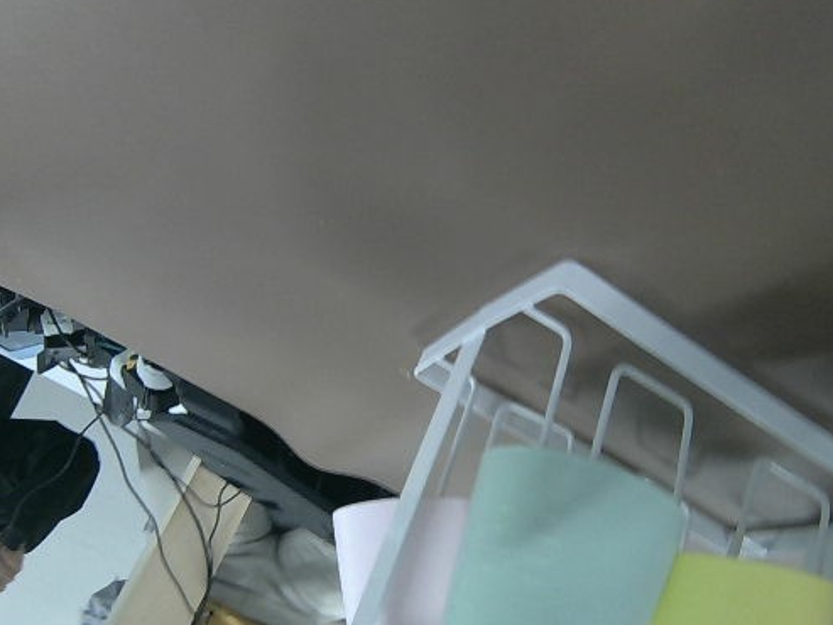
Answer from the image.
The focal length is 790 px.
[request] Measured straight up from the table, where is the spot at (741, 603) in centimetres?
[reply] ~10 cm
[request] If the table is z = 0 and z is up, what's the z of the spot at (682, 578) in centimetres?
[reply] ~9 cm
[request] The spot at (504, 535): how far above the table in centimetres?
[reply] ~11 cm
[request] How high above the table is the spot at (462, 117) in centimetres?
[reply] ~0 cm
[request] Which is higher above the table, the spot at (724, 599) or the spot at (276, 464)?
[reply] the spot at (724, 599)
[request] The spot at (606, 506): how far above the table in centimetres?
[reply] ~9 cm
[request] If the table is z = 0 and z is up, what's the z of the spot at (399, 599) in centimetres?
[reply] ~13 cm
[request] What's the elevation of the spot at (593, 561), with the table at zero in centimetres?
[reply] ~11 cm
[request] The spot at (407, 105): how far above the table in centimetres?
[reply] ~0 cm
